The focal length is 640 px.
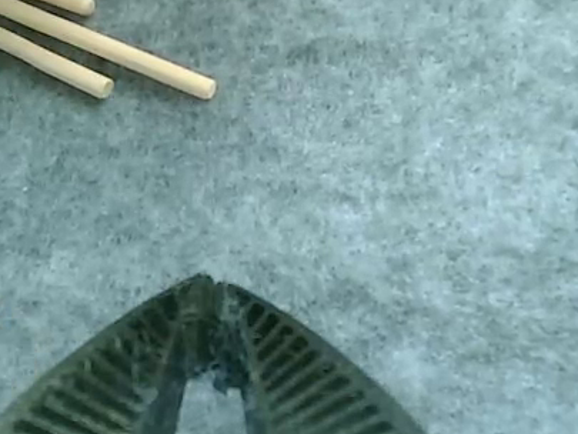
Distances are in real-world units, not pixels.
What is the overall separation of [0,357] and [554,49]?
15.3cm

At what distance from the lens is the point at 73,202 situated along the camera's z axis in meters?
0.161

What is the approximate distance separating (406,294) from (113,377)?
7.3 centimetres

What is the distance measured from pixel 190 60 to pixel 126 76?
0.058 ft

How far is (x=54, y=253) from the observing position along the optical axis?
0.157m

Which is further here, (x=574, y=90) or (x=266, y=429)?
(x=574, y=90)

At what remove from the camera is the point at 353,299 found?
0.490 ft

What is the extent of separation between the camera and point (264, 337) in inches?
4.39

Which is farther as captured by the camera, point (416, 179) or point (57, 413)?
point (416, 179)

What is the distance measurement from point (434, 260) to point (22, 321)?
0.098 metres

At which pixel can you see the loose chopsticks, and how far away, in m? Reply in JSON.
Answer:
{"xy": [3, 4], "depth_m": 0.172}

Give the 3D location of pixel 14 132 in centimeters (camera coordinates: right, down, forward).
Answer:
(-7.3, -2.2, 16.7)

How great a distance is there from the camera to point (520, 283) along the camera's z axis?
148mm

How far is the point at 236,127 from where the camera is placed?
162mm

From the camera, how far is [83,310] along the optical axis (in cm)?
15.3

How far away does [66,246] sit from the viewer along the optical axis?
15.8 cm

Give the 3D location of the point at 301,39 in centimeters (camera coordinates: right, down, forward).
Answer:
(0.3, -4.7, 16.7)

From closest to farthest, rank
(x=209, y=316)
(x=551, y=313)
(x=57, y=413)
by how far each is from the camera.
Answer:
(x=57, y=413) < (x=209, y=316) < (x=551, y=313)
